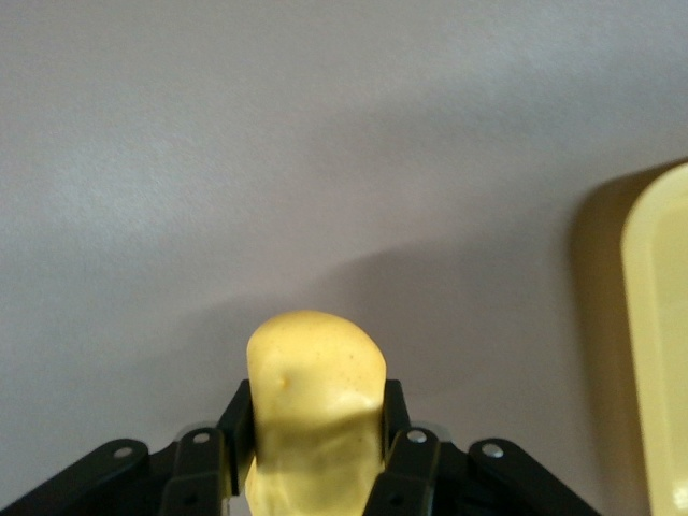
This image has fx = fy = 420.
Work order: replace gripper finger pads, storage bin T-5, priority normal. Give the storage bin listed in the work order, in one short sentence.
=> The storage bin listed is T-5.
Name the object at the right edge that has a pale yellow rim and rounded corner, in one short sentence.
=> It looks like part of a pale yellow tray or shallow container.
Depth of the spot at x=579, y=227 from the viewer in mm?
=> approximately 223 millimetres
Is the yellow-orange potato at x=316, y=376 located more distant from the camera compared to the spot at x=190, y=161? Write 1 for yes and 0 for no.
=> 0
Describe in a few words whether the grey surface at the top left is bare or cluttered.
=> Bare
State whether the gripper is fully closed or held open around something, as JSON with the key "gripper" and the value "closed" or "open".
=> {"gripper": "open"}
